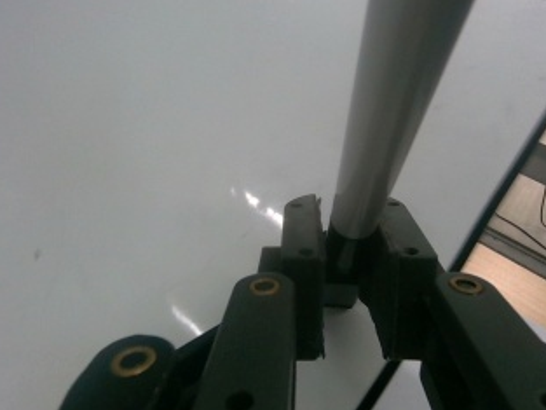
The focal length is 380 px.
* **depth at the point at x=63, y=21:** 0.226 m
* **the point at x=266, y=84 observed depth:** 0.162 m
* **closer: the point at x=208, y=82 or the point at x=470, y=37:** the point at x=470, y=37
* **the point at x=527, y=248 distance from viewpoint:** 1.482 m
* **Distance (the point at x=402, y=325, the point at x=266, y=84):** 0.119 m
